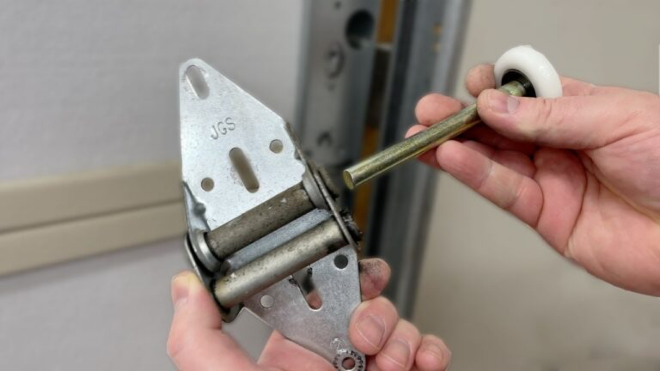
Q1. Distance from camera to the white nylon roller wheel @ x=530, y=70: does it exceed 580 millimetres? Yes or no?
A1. no

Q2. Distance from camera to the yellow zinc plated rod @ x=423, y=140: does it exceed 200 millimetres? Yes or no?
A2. yes

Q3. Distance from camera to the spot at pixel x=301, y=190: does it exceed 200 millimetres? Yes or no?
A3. yes

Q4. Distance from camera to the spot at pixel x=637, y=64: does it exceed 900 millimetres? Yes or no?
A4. no

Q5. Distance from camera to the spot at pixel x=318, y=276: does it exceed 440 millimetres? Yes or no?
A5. no

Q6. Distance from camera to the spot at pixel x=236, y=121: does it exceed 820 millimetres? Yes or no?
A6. no

